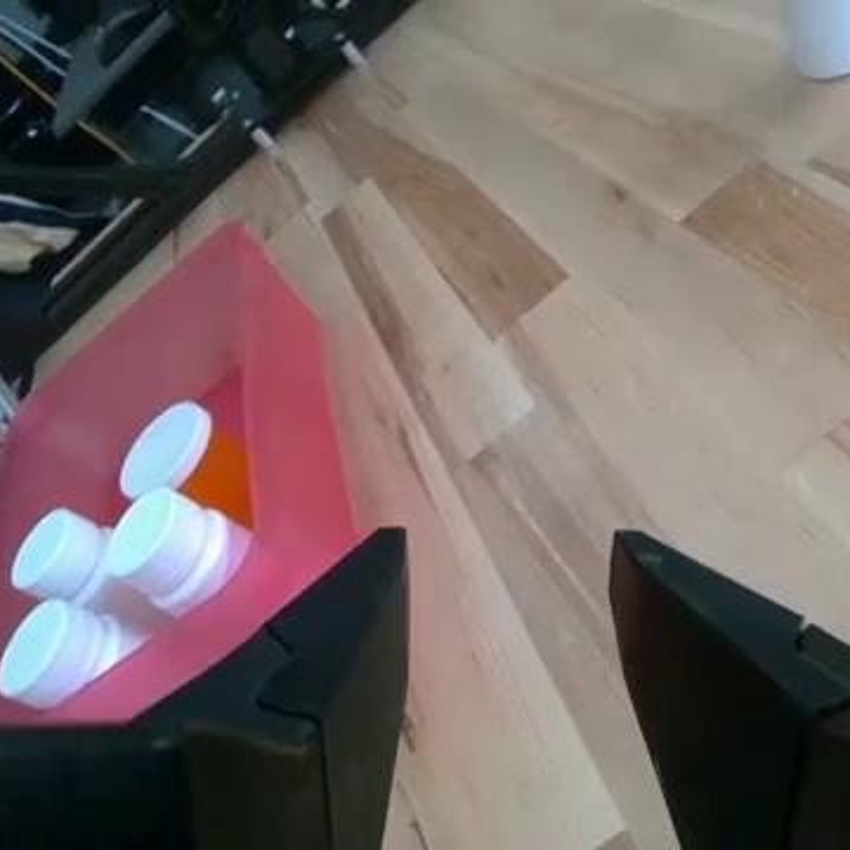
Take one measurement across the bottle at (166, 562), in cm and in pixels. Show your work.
True span ~ 3.5 cm
Endpoints: (146, 593), (203, 509)
Span in pixels = sqrt((203 - 146)**2 + (593 - 509)**2) = 102 px
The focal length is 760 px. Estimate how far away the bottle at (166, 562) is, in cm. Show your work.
Distance from the camera = focal length * true span / span in pixels = 760 * 3.5 / 102 = 26.1 cm
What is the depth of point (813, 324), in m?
0.244
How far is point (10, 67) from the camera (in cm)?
291.7
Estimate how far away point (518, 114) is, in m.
0.440
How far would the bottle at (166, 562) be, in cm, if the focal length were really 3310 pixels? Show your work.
Distance from the camera = focal length * true span / span in pixels = 3310 * 3.5 / 102 = 113.6 cm
